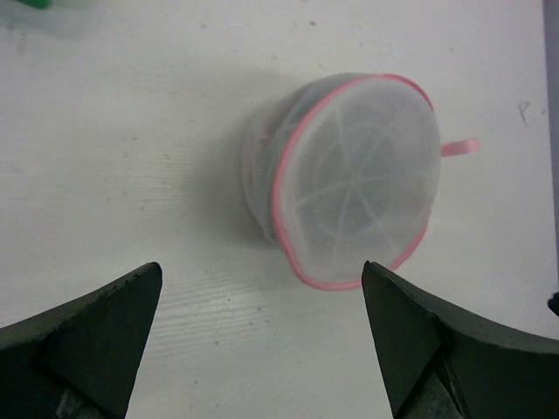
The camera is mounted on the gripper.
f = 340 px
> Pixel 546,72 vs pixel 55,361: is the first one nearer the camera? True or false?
False.
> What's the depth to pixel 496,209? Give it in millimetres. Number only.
540
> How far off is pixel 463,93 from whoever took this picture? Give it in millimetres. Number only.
508
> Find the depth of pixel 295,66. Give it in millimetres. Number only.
363
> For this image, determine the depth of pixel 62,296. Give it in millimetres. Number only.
254
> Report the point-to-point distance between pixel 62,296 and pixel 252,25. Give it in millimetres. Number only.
298
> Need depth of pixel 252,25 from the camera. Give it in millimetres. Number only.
340
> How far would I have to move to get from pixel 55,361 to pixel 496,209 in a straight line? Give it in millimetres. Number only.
607
